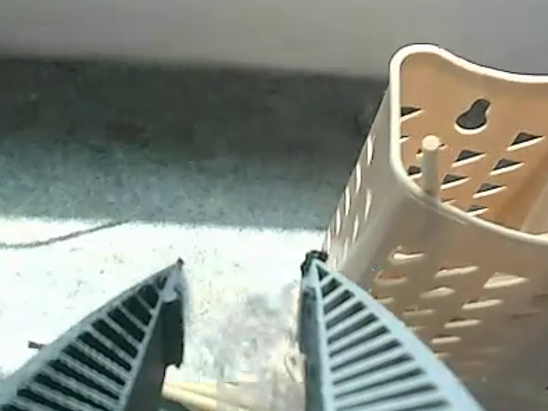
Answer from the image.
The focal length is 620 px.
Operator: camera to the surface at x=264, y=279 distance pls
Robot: approximately 0.343 m
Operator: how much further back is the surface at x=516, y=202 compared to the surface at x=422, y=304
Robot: approximately 0.039 m
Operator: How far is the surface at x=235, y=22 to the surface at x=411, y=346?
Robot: approximately 0.338 m
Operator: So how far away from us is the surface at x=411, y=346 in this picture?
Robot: approximately 0.102 m
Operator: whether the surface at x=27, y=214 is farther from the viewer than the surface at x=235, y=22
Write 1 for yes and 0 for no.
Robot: 0
